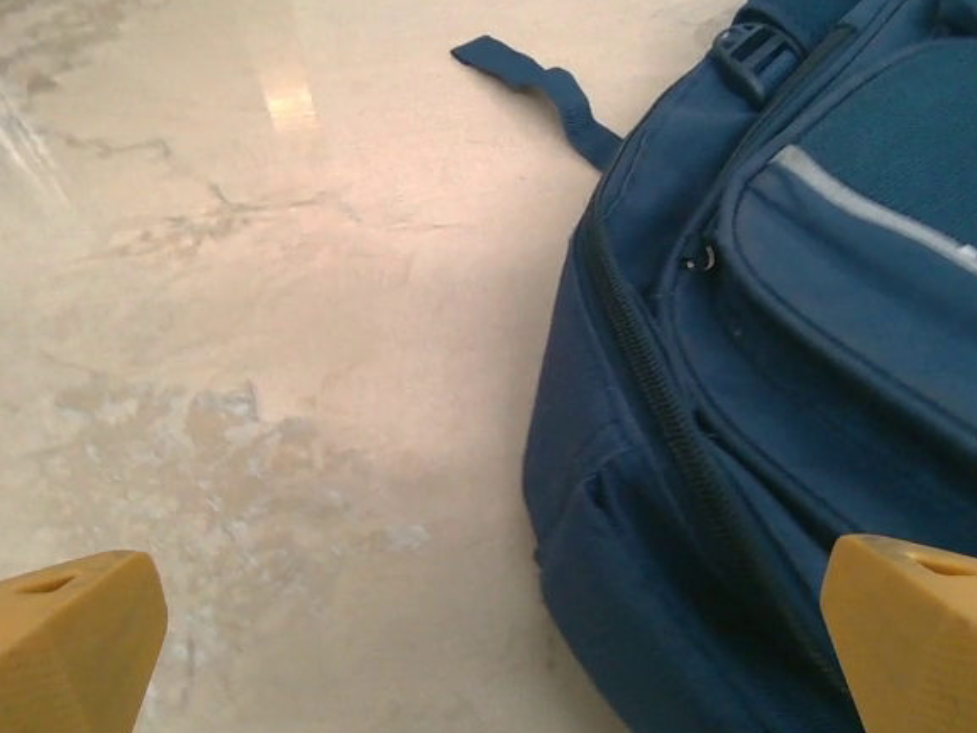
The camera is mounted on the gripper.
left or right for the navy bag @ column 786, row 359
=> Right
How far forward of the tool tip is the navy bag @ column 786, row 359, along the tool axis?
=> 0.073 m
